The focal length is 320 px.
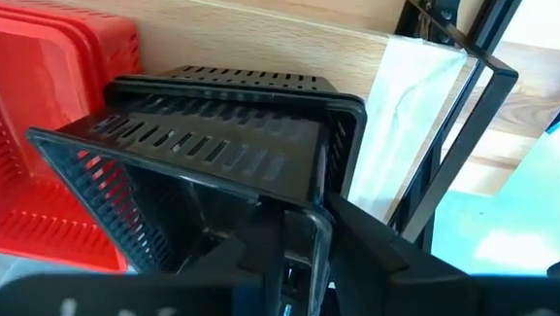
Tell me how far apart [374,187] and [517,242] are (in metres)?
0.471

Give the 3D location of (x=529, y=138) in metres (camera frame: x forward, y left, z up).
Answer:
(0.358, -0.284, 0.022)

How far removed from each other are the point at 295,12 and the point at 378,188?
0.194 m

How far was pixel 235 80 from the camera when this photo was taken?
15.7 cm

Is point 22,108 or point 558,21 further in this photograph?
point 558,21

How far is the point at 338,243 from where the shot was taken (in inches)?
3.66

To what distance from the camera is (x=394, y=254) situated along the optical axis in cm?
6.5

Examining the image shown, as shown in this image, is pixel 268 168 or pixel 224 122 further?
pixel 224 122

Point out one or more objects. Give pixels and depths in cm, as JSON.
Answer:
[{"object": "tilted black basket", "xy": [210, 161], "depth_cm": 10.1}]

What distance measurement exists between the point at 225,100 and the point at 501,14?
0.863 feet

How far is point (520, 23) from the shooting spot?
27.9 centimetres

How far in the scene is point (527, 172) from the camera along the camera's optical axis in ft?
1.413

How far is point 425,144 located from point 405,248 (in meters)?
0.149

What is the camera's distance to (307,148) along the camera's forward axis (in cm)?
11.1

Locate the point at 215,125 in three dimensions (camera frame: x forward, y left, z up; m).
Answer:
(0.123, 0.025, 0.013)

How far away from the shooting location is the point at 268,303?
0.065 m

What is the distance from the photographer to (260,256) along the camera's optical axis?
6.4cm

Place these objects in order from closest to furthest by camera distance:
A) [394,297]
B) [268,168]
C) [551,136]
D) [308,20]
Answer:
[394,297]
[268,168]
[308,20]
[551,136]
